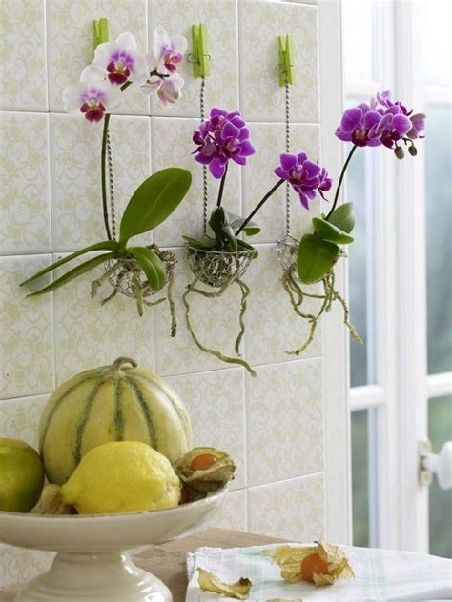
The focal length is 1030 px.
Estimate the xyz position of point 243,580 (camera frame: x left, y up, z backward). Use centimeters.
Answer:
(-2, -31, -115)

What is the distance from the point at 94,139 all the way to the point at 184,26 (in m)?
0.22

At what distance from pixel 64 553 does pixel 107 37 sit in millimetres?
657

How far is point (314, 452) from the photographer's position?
162 cm

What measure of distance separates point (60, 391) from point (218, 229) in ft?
1.25

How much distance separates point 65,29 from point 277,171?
0.34 metres

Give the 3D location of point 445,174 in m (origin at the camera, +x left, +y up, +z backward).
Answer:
(-0.46, 0.27, -2.15)

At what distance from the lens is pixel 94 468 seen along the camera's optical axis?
1.01 metres

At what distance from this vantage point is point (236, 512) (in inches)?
60.3

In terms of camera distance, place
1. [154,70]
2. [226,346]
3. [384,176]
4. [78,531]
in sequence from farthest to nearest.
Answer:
1. [384,176]
2. [226,346]
3. [154,70]
4. [78,531]

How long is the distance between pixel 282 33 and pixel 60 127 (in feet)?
1.34

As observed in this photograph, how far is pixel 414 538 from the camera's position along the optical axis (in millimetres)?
2100

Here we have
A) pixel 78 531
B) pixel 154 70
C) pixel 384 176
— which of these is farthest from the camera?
pixel 384 176

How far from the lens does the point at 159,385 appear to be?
1.14 metres

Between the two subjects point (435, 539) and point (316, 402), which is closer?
point (316, 402)

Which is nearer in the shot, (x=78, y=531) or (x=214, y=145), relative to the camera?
(x=78, y=531)

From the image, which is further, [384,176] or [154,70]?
[384,176]

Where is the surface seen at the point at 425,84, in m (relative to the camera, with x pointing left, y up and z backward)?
(-0.41, 0.44, -2.09)

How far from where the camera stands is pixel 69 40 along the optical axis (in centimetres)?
131

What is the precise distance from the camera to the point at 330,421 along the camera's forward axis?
1648 mm

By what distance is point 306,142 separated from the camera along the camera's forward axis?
1.57 meters

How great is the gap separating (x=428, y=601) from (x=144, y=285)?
1.74 feet

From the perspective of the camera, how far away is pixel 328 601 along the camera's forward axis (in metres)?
1.11
